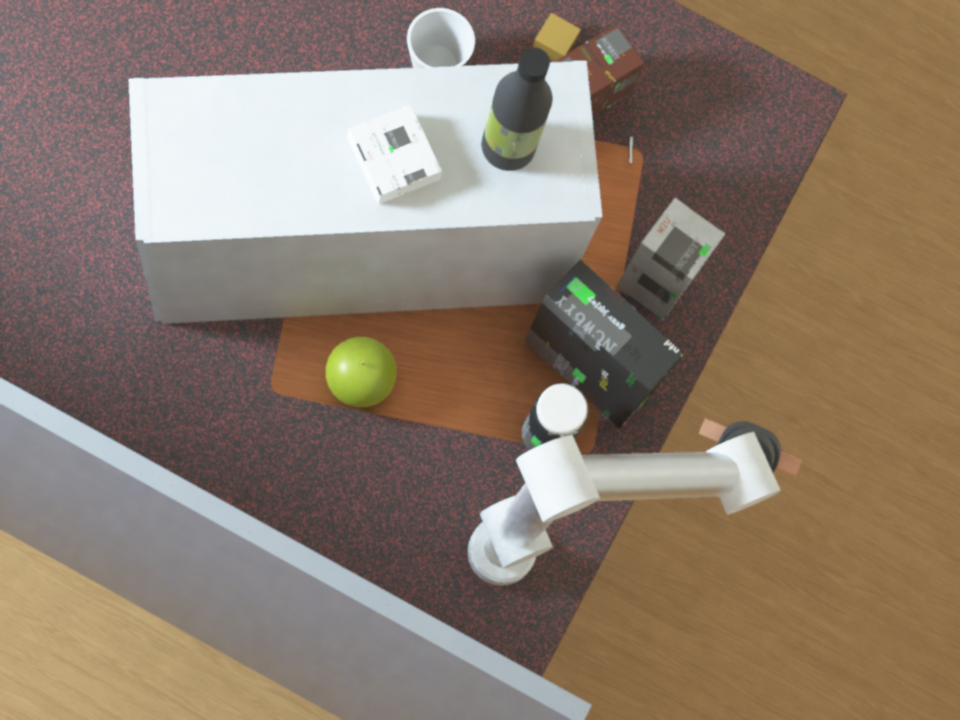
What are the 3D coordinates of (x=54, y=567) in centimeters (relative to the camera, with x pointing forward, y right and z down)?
(306.5, -66.3, 32.3)

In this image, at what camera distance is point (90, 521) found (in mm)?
2285

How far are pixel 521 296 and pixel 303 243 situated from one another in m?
0.371

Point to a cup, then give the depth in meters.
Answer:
[440, 39], 2.484 meters

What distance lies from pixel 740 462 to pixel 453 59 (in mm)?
755

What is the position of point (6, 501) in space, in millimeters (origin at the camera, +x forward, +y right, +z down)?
(2592, -624, 186)

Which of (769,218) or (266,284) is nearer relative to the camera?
(266,284)

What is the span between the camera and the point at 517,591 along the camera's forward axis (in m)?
2.340

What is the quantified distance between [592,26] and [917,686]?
1.266 m

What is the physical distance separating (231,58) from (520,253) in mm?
510

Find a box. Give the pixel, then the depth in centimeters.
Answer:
(669, 259), 226.6 centimeters

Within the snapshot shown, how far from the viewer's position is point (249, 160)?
2.097m

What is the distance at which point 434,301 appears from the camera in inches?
93.75

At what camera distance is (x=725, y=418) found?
322.9 cm

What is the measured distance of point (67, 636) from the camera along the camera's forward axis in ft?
9.978

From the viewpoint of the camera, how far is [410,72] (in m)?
2.140

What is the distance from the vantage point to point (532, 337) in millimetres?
2380

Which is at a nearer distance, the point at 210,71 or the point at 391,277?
the point at 391,277
